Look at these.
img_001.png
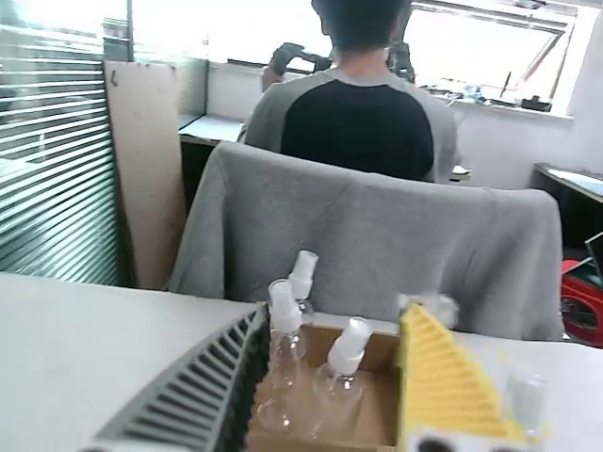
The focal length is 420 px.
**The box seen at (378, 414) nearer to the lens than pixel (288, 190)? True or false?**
true

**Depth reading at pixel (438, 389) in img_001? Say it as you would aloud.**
nine centimetres

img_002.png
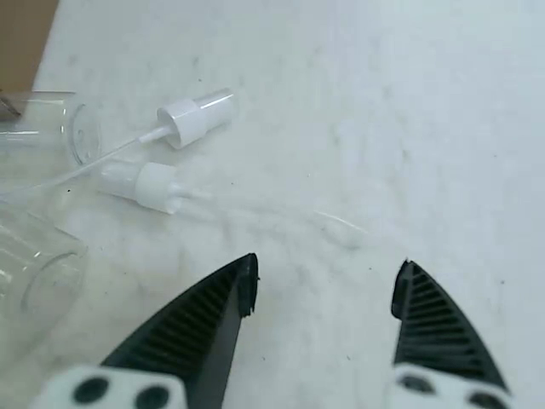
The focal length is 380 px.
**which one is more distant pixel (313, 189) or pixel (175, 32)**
pixel (175, 32)

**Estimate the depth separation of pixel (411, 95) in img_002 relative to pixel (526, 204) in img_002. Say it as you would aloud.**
four centimetres

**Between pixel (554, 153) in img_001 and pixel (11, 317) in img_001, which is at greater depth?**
pixel (554, 153) in img_001

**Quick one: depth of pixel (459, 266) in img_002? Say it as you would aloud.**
eighteen centimetres

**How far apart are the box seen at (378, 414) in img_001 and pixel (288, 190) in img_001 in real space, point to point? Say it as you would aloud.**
twenty-nine centimetres

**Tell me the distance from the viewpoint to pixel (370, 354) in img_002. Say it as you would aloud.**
sixteen centimetres

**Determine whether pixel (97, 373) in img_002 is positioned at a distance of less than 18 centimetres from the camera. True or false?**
true

